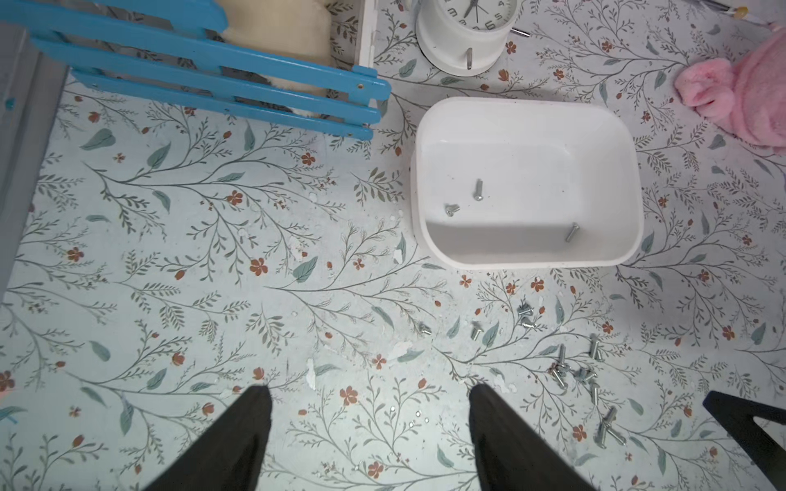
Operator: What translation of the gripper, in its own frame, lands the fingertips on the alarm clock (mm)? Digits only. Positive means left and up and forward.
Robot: -94, 148, 302
